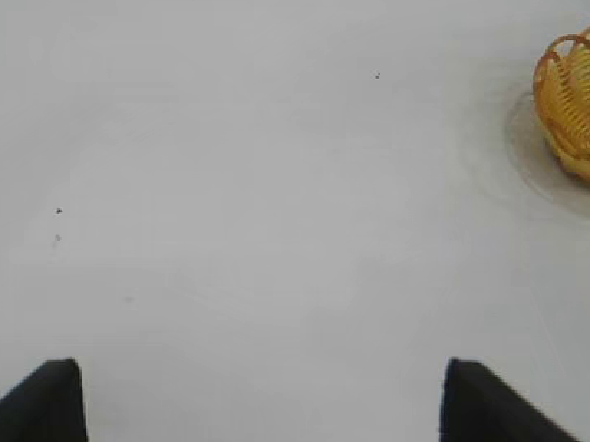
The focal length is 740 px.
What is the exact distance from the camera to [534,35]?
1.763 feet

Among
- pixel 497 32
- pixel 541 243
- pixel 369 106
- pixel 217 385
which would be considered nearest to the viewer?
pixel 217 385

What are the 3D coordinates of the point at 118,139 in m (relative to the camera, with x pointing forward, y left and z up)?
(0.459, 0.110, 0.050)

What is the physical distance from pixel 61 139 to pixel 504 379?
29.3 centimetres

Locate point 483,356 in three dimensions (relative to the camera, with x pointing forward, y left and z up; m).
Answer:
(0.383, -0.096, -0.070)

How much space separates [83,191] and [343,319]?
170mm

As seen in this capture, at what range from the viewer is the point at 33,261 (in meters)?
0.402

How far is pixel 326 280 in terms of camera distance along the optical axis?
15.97 inches

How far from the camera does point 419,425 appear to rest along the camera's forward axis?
35.9 cm

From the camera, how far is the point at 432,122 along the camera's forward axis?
18.95 inches

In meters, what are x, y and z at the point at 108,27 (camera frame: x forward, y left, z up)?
(0.520, 0.131, 0.135)

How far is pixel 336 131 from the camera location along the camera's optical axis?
18.61 inches

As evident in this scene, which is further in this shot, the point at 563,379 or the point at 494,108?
the point at 494,108

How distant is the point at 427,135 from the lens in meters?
0.475

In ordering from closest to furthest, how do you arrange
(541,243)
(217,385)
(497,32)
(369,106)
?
1. (217,385)
2. (541,243)
3. (369,106)
4. (497,32)

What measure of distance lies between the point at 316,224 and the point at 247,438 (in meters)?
0.133

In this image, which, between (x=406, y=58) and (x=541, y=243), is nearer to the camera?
(x=541, y=243)

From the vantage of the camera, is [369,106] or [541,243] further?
[369,106]

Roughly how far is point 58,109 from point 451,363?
0.941ft

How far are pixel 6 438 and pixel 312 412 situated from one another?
28.3 cm

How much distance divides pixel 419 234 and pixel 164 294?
14.9 centimetres

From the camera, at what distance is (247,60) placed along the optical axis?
1.667 ft

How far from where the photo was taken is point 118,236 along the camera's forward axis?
1.363 feet
